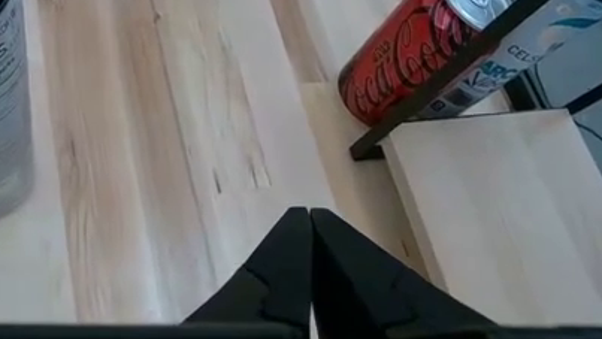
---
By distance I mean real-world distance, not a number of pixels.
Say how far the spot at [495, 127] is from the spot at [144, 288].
27.5 centimetres
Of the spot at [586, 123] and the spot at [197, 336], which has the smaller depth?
the spot at [197, 336]
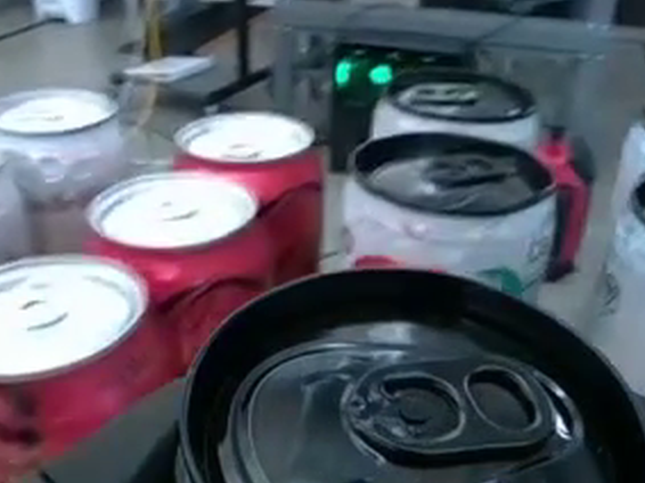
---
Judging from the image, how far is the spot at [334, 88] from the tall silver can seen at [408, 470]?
275.8 centimetres
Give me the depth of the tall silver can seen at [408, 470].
8.6 centimetres
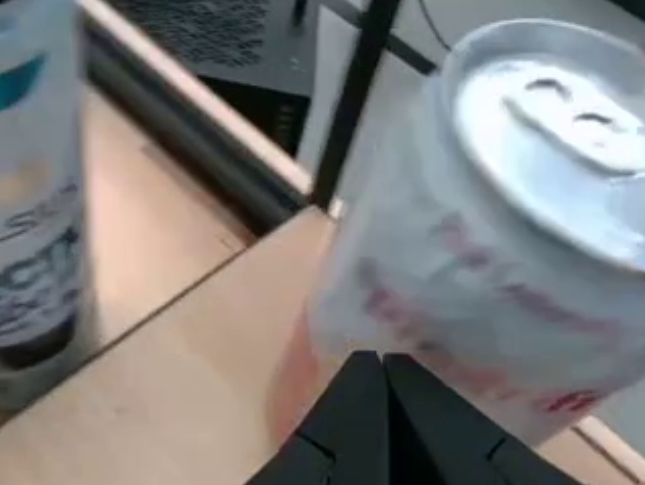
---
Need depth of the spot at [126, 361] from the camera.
19.3 centimetres
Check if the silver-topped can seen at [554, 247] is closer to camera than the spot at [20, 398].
yes
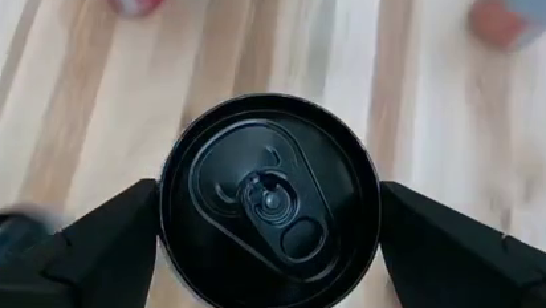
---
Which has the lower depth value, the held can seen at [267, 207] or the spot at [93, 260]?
the spot at [93, 260]
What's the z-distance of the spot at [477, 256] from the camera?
7.3 centimetres
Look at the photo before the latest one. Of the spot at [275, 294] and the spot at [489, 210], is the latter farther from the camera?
no
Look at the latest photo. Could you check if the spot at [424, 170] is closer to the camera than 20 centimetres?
no
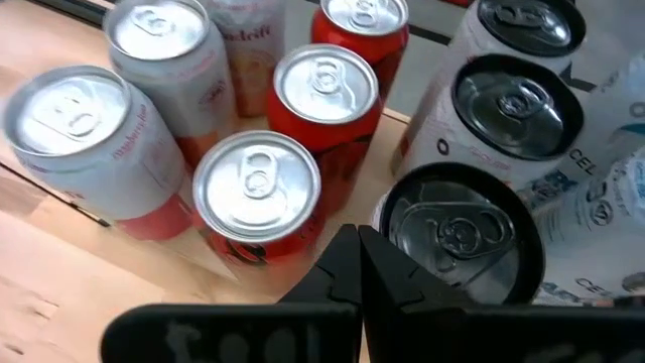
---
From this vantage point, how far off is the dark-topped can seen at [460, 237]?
12.5 centimetres
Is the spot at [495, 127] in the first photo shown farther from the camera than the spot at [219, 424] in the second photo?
yes
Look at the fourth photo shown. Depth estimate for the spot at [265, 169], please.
10.7 centimetres
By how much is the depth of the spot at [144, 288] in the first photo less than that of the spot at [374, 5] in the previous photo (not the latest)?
18.5 centimetres
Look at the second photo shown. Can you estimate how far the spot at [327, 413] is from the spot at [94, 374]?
10.3 centimetres
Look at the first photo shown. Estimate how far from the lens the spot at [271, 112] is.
34.7 centimetres
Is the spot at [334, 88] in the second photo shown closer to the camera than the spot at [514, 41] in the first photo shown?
no
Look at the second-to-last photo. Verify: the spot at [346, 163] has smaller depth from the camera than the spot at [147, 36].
yes
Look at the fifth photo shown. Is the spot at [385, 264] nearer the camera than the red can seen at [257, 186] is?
yes
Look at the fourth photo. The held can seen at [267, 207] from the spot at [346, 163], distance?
2.3 centimetres
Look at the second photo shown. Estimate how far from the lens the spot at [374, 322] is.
10.8 centimetres
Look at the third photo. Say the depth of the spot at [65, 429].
17.8 centimetres
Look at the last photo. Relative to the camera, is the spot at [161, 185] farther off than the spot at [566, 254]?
yes
